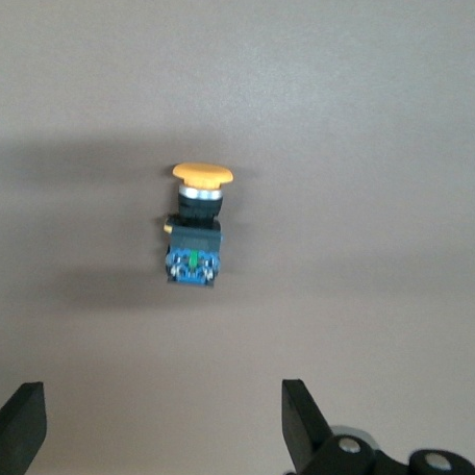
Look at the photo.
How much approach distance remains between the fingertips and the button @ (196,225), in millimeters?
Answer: Around 110 mm.
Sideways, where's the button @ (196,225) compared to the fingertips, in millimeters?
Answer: Right by 16 mm.
